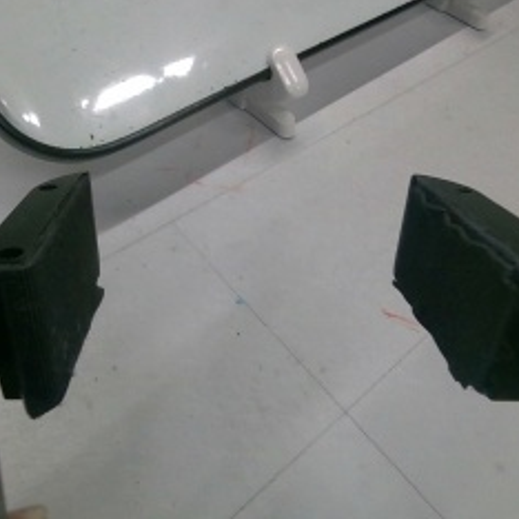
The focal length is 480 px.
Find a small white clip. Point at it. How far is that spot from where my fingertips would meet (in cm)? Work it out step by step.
Where the fingertips would meet: at (241, 232), depth ≈ 10.8 cm
Small white clip: at (262, 100), depth ≈ 21.5 cm
Ahead = object depth - fingertip depth = 21.5 - 10.8 = 10.7 cm
Right of the fingertips ≈ 1.4 cm
Down from the fingertips ≈ -6.3 cm
Total distance = √(ahead² + right² + down²) = √(10.7² + 1.4² + (-6.3)²) = 12.5 cm
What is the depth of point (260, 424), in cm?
14.7
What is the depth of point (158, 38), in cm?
17.6
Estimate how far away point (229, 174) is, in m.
0.21
